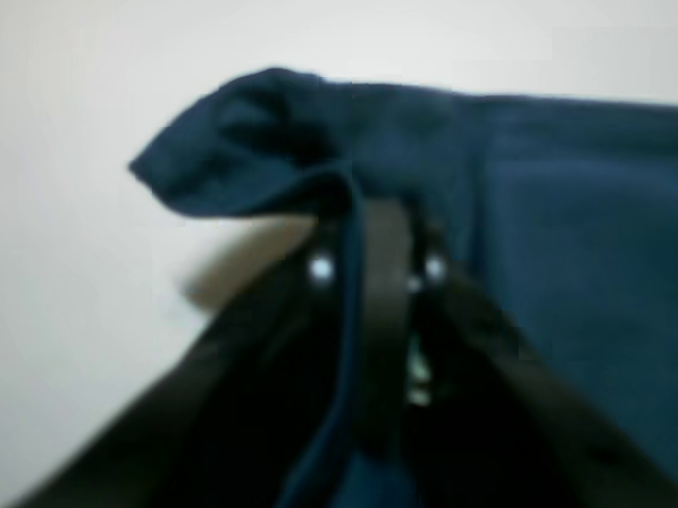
what is distance of the spot at (146, 202) to the camera approximately 147 mm
Is the spot at (499, 56) nearer the camera than the spot at (402, 259) is? no
Compute the depth of the spot at (110, 21) in camera coordinates. approximately 165 mm
Tell me the distance from the viewpoint to the spot at (515, 251). approximately 132 mm
Can you estimate how far the spot at (98, 193) is from the spot at (146, 202)? approximately 14 mm
Less than 200 mm between the lens and the spot at (98, 193)? yes
